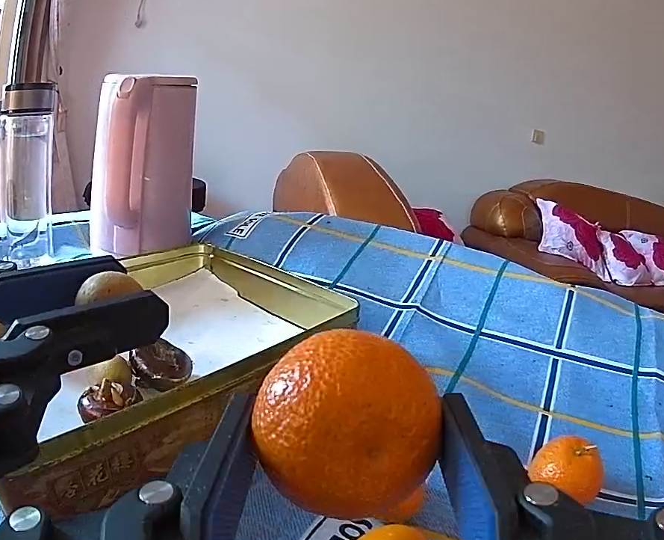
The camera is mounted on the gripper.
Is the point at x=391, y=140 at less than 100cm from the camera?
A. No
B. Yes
A. No

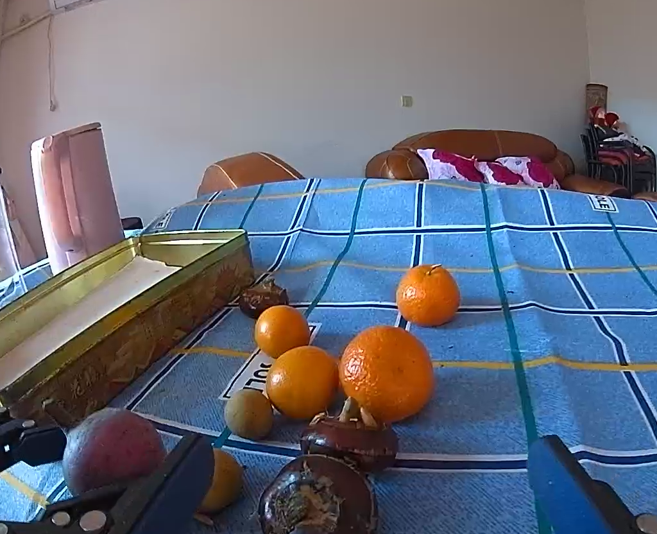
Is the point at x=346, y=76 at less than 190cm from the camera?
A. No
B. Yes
A. No

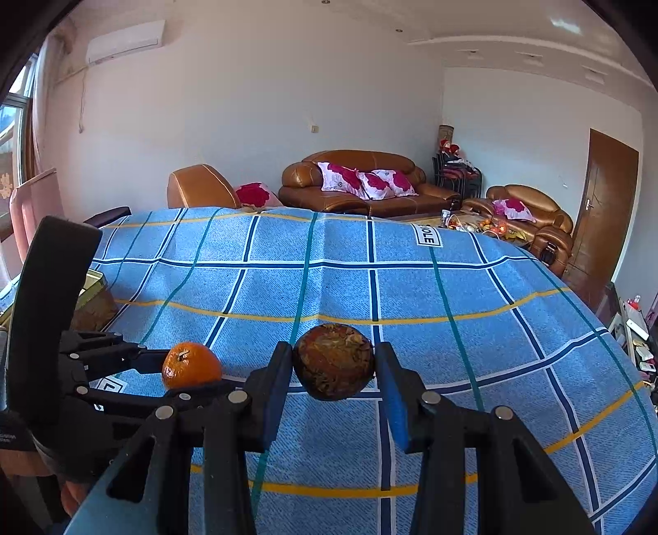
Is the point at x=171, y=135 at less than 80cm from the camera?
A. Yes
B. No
B. No

